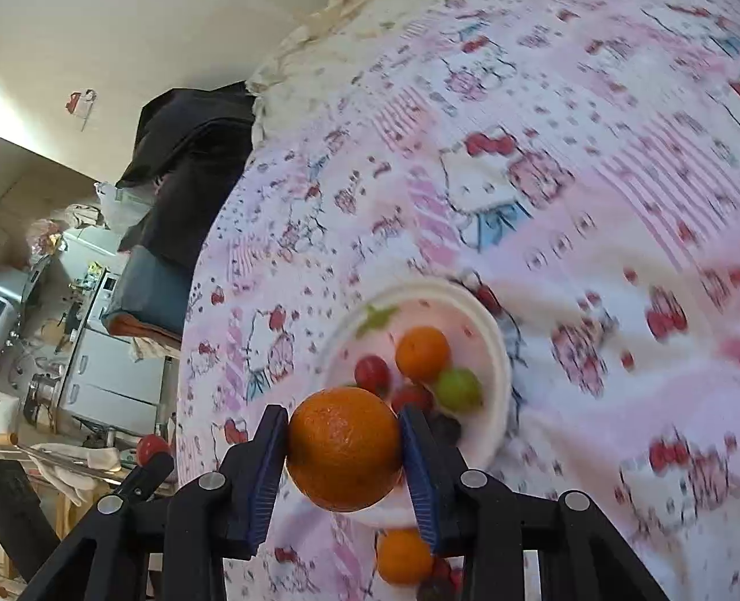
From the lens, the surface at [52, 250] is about 2.083 m away.
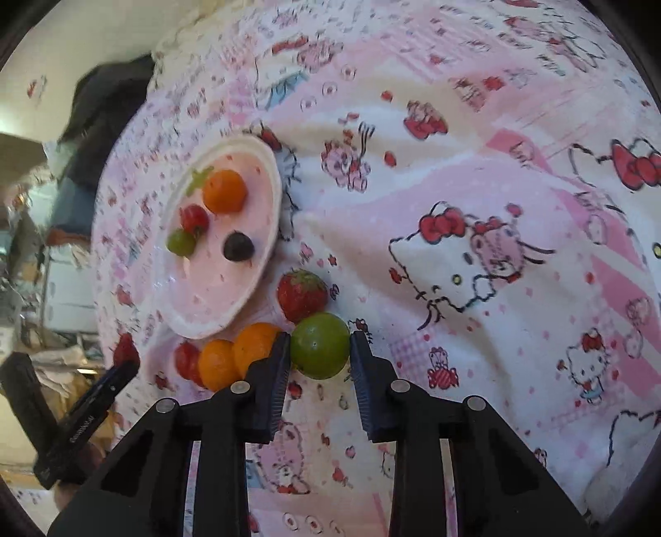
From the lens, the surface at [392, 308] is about 0.129 m away.
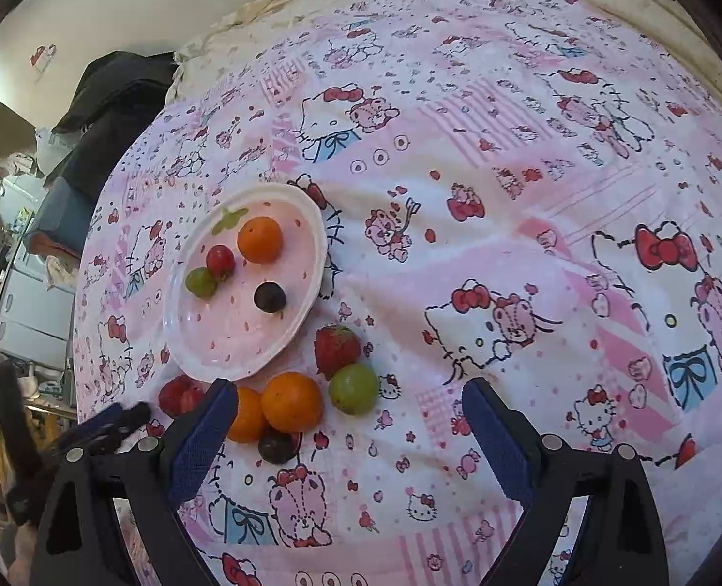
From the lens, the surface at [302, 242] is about 0.255 m away.
